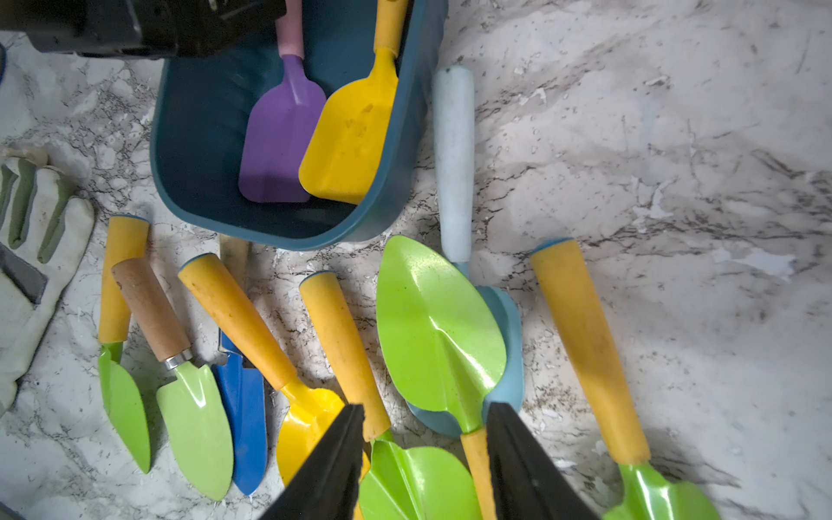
[request] Relative to the green-bladed shovel near <128, 228>, which way, right or left in the camera view, is the gripper's sideways misalignment?
[A] right [B] left
[reply] A
[request] Suppose I mirror this picture across its horizontal axis. Would the purple shovel near <287, 111> then appear on the right or left?
[A] left [B] right
[reply] A
[request] Tracing a straight line with your finger from the purple shovel near <287, 111> toward the broad green shovel near <443, 349>, do you move right or left?
[A] right [B] left
[reply] A
[request] If only the green-bladed shovel near <128, 228> can be moved, which way, right or left, should it go in the camera image to line up with the gripper?
[A] left [B] right
[reply] B
